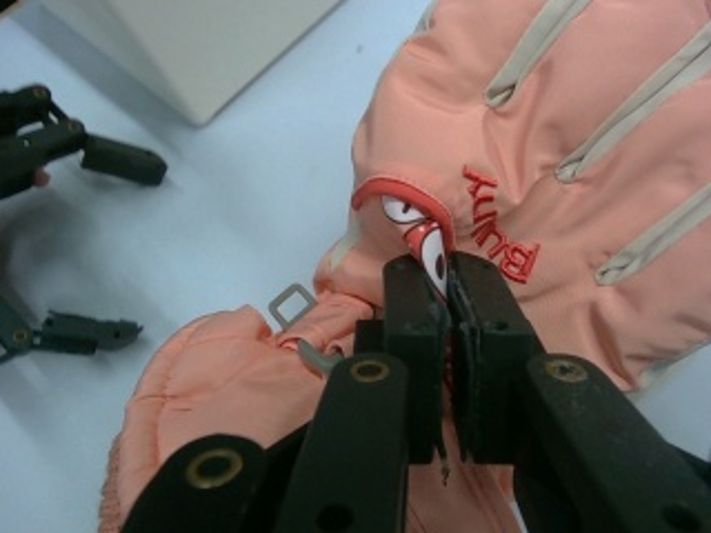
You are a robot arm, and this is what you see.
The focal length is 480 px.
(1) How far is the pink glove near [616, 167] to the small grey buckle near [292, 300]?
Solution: Estimated: 17.4 centimetres.
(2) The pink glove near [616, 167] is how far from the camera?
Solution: It's 10.3 centimetres away.
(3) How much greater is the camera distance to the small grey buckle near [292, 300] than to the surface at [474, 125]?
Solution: 14.3 centimetres, approximately.
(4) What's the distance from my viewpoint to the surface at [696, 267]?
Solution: Looks like 9.6 centimetres.
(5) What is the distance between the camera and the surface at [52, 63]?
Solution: Estimated at 34.2 centimetres.
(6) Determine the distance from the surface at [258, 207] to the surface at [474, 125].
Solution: Around 18.4 centimetres, point to point.
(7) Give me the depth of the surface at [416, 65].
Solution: Its depth is about 10.5 centimetres.
